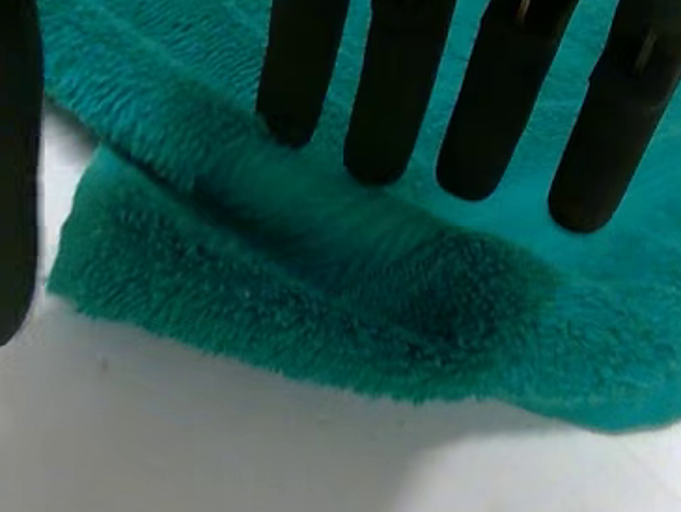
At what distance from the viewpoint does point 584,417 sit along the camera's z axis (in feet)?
0.616

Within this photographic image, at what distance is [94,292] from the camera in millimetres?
123

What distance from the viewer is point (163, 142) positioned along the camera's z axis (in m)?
0.156

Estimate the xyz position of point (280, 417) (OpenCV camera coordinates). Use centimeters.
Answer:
(-1.2, 3.3, 14.7)

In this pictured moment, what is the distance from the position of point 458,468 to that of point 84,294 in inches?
3.50

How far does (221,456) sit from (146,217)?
0.152ft

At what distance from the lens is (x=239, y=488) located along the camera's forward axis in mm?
133

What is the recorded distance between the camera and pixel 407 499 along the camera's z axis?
149mm

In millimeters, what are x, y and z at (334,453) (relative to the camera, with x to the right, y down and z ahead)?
(-1, 40, 148)

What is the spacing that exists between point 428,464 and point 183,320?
2.53 inches

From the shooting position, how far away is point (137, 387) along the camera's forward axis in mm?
137

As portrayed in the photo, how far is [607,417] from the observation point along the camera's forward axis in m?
0.192

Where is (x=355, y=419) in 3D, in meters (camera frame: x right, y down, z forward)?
(0.003, 0.035, 0.156)

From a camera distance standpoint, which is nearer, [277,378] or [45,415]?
[45,415]

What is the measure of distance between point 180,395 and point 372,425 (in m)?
0.043

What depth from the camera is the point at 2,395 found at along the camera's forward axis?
0.408 ft

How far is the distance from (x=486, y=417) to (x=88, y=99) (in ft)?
0.384

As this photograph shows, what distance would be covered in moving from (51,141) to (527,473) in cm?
13.5

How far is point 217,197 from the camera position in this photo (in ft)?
0.509
